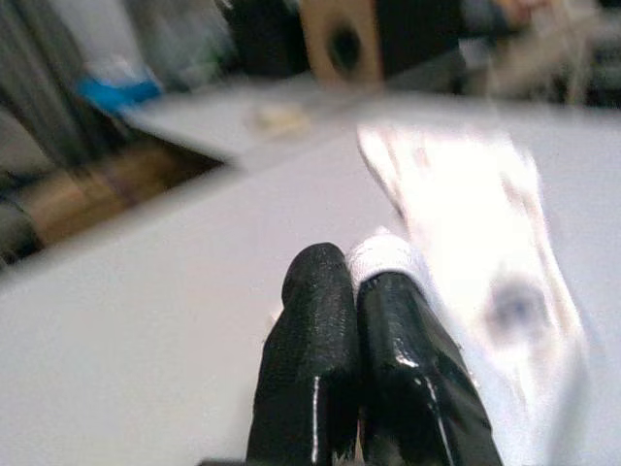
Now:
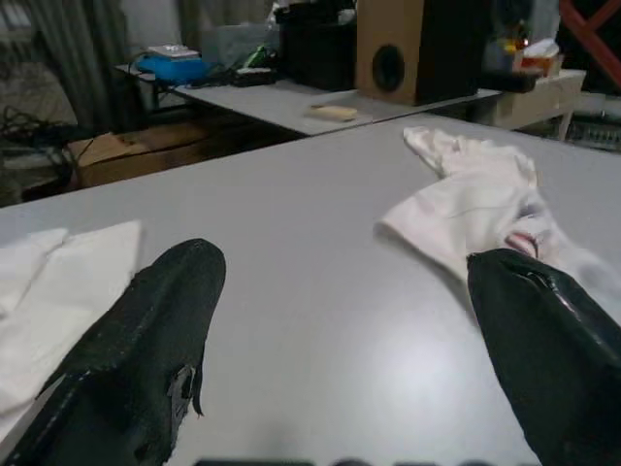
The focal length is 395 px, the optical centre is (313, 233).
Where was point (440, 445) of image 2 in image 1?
out of view
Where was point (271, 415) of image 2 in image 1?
out of view
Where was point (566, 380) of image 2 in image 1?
on the gripper
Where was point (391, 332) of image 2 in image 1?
out of view
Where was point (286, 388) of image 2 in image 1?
out of view
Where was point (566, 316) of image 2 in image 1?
on the gripper
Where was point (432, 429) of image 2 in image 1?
out of view
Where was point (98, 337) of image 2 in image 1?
on the gripper
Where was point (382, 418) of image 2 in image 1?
out of view
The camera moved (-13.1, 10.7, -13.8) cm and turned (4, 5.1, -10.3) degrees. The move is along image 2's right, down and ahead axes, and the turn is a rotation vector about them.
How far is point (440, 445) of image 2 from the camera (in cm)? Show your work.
In image 1: out of view, so can't triangulate
Depth by eye ~ 21.2 cm
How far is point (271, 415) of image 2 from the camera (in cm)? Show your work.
In image 1: out of view, so can't triangulate
Depth by eye ~ 23.2 cm
